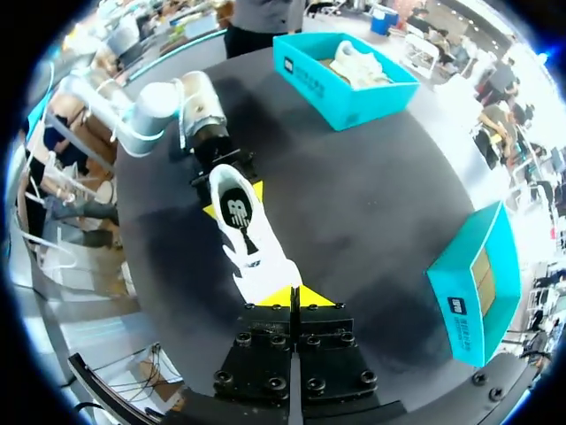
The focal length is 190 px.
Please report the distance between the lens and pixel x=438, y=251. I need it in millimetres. 365 mm
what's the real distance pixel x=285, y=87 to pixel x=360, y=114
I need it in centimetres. 25.8 cm
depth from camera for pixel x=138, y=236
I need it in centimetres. 34.1 cm
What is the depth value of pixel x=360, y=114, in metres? 0.397 m
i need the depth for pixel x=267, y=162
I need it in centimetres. 40.2 cm
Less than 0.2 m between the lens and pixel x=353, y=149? no
